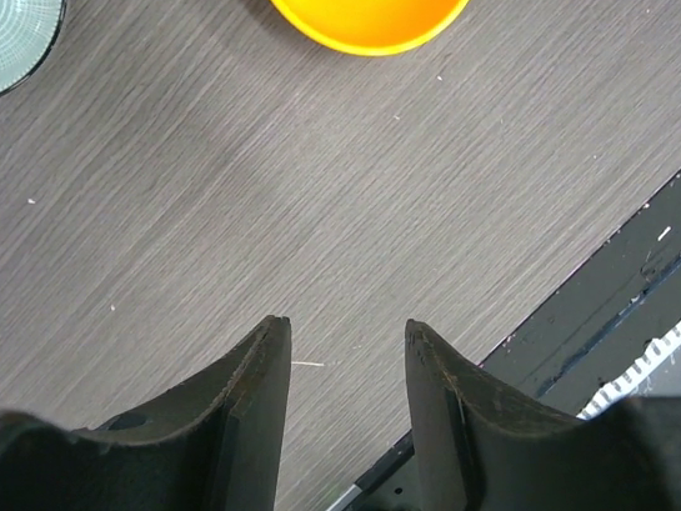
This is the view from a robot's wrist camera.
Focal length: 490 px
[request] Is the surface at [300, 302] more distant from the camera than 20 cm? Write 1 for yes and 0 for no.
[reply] 1
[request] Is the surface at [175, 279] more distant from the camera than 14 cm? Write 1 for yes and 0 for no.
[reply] 1
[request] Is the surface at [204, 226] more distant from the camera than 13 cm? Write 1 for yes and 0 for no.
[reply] 1
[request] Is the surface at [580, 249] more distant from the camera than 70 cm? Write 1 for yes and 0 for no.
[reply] 0
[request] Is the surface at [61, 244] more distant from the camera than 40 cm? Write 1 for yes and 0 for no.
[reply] 0
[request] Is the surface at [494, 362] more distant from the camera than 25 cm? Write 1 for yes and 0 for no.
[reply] 1
